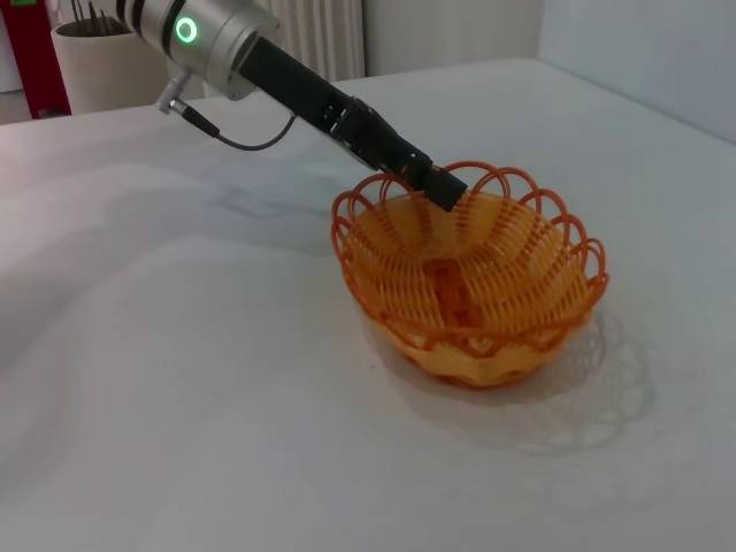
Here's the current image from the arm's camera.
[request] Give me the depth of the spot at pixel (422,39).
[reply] Approximately 126.8 centimeters
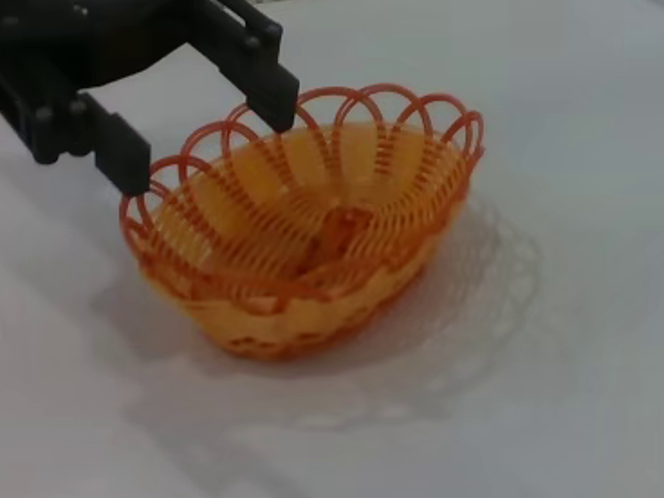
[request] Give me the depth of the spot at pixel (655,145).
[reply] Approximately 52.6 centimeters
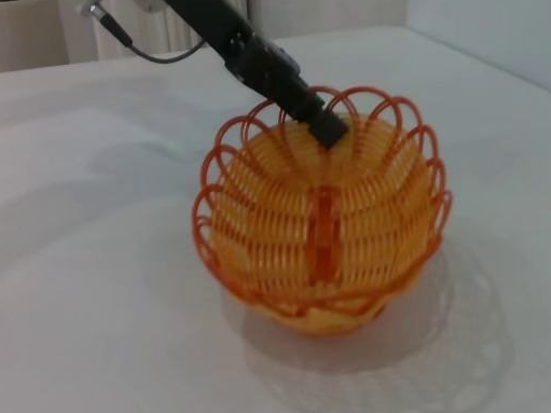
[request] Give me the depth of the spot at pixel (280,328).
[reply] Approximately 31.9 centimeters
